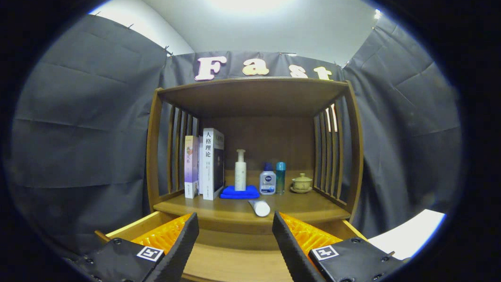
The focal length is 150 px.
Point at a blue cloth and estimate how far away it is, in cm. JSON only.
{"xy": [250, 193], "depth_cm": 51.4}
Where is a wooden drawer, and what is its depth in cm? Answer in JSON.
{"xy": [235, 269], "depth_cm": 25.2}
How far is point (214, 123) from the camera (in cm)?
70.7
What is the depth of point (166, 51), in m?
1.09
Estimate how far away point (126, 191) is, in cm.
70.8
